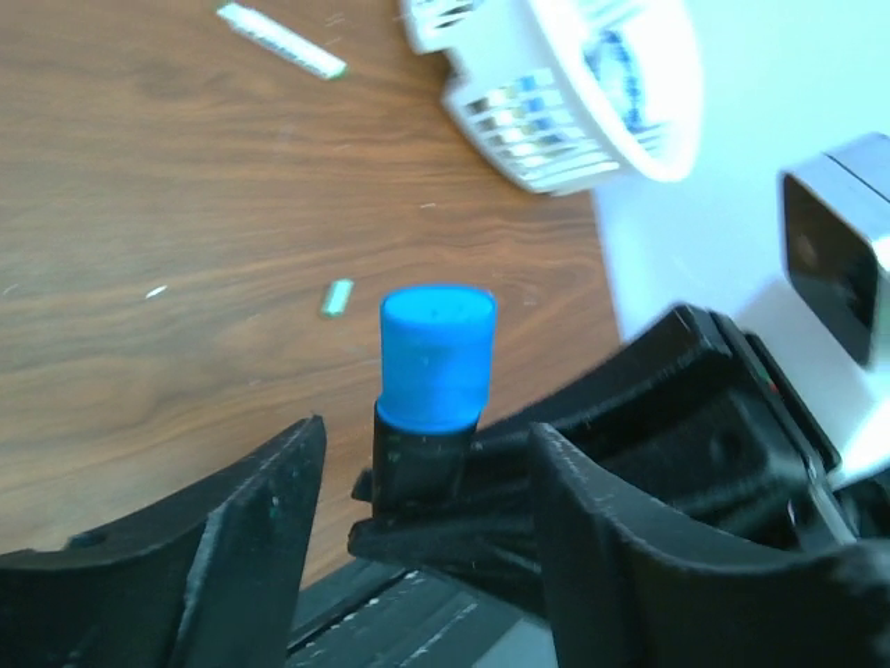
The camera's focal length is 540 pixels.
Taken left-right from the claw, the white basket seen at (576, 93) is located 12.0 cm right.
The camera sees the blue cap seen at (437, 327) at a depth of 12.1 cm.
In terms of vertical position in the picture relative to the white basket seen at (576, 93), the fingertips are further down.
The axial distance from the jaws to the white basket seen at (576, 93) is 40.1 cm.
